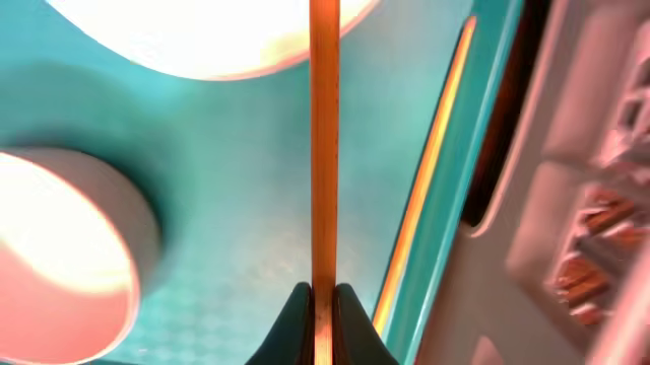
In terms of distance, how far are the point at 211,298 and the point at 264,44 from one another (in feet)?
0.522

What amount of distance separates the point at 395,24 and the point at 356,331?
141 mm

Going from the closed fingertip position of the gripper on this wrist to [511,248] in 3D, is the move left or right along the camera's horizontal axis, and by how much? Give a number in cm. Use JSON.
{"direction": "right", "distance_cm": 8.1}

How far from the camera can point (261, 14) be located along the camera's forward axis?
0.148m

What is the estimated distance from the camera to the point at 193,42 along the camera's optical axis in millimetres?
147

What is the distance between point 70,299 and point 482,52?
0.275 meters

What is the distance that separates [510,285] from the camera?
136 mm

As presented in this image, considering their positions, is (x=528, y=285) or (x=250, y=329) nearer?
(x=528, y=285)

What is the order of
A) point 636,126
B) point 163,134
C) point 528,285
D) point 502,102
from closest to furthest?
point 636,126, point 528,285, point 502,102, point 163,134

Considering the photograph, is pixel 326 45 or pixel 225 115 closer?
pixel 326 45

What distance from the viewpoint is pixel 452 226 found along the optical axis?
17.6 centimetres

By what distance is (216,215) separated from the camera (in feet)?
0.630

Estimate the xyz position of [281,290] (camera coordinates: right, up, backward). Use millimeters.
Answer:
(-26, -69, -208)

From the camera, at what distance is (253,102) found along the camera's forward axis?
0.171m

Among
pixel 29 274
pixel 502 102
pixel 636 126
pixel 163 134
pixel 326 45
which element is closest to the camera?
pixel 326 45

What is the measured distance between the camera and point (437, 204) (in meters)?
0.181

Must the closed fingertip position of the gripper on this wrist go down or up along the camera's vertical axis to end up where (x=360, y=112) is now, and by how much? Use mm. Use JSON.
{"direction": "up", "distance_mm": 71}

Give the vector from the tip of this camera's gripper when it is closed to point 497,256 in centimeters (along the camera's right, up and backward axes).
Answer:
(7.8, 0.1, -5.1)

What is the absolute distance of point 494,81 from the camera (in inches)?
6.01

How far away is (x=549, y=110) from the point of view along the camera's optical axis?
0.127 m

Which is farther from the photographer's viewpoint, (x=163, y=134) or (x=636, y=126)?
(x=163, y=134)

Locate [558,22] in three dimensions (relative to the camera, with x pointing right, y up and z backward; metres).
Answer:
(0.091, 0.061, -0.126)

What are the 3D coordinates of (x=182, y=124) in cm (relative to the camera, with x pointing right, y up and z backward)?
(-7.5, 3.1, -17.5)

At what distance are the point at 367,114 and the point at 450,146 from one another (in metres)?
0.047

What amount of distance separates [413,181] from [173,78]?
0.454ft

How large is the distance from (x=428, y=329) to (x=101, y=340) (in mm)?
181

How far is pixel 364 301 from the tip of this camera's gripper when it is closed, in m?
0.125
